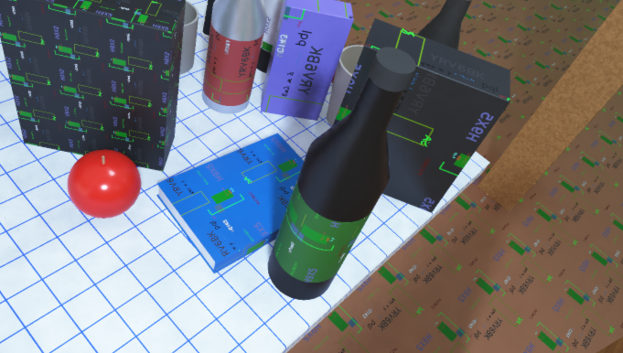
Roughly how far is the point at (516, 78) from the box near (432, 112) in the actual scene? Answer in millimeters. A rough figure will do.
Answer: 2293 millimetres
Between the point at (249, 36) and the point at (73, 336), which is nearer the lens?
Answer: the point at (73, 336)
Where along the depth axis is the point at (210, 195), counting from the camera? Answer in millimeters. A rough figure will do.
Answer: 605 millimetres
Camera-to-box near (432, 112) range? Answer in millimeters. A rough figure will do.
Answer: 591 millimetres
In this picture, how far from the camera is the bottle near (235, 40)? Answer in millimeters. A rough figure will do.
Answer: 636 millimetres
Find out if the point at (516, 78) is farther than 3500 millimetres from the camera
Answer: no
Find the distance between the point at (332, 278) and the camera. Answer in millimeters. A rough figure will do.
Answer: 563 millimetres
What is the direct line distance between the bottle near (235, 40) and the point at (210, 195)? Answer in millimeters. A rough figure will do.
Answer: 191 millimetres
